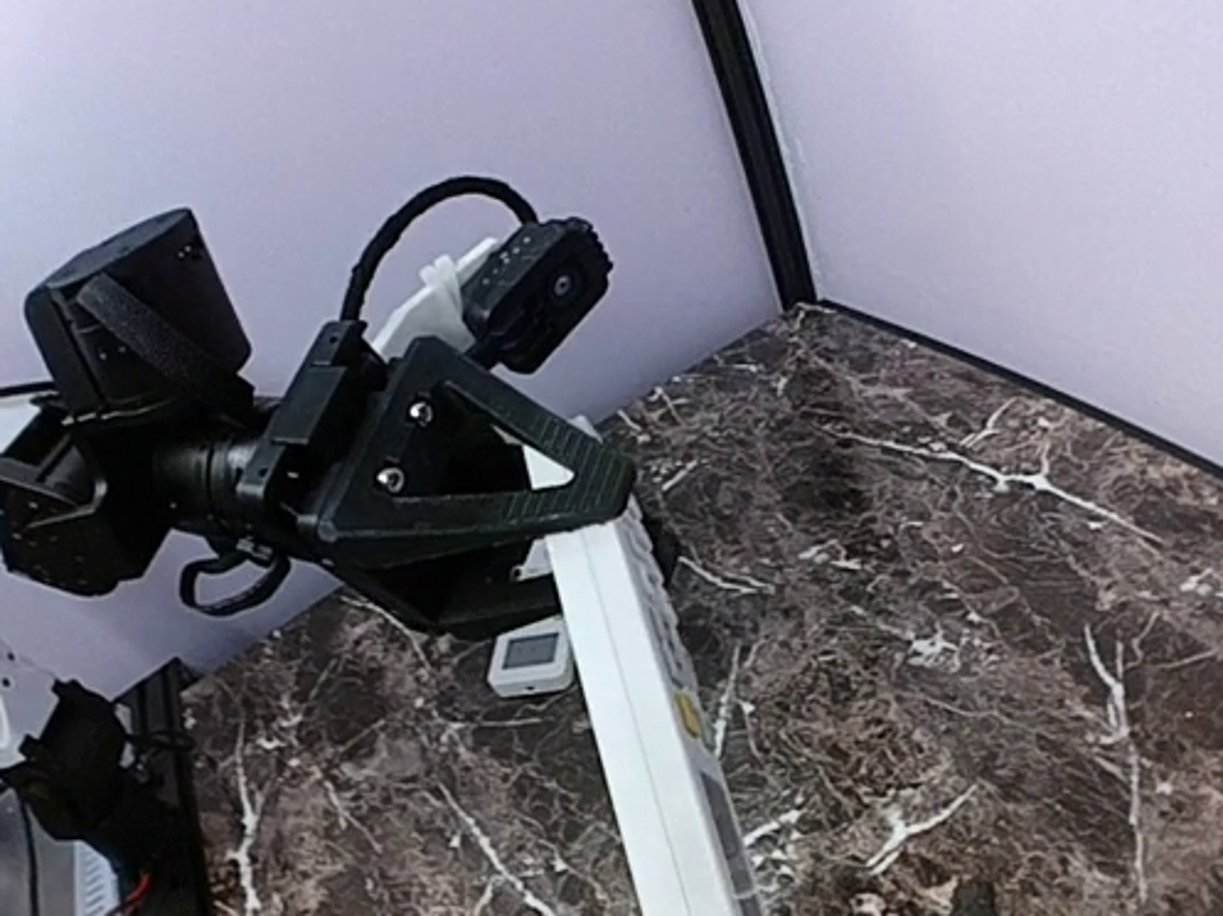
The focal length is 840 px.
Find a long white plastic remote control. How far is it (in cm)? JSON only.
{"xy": [690, 863], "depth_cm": 16.6}
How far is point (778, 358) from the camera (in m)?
0.744
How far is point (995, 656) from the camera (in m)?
0.441
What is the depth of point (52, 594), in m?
0.633
